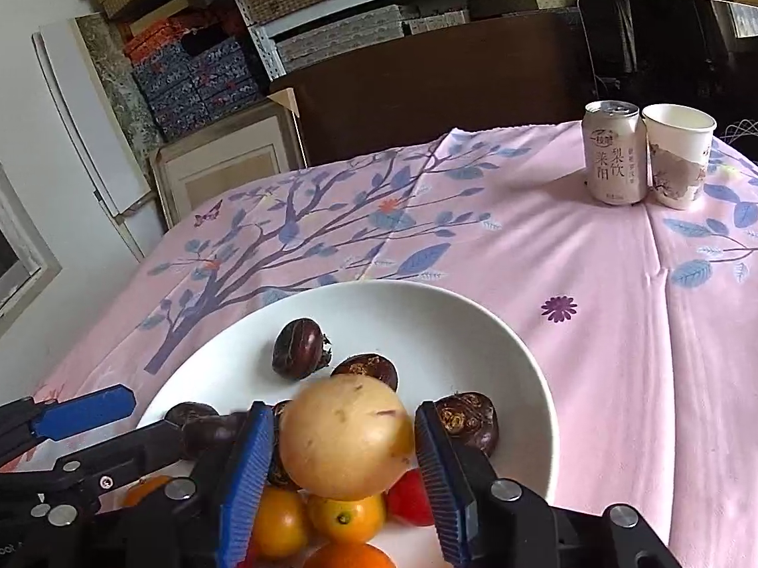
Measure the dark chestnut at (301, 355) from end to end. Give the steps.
Actual span ~ 3.7 cm
Edges: (285, 325), (311, 373)
Span in the image = sqrt((311 - 285)**2 + (373 - 325)**2) = 55 px
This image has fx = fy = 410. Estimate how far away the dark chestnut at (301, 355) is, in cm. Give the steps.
Distance = focal length * actual span / span in the image = 410 * 3.7 / 55 = 27.6 cm
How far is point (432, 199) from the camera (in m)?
0.429
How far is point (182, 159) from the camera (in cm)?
133.3
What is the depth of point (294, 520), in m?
0.169
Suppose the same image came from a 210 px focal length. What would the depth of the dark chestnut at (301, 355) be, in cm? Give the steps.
Distance = focal length * actual span / span in the image = 210 * 3.7 / 55 = 14.1 cm
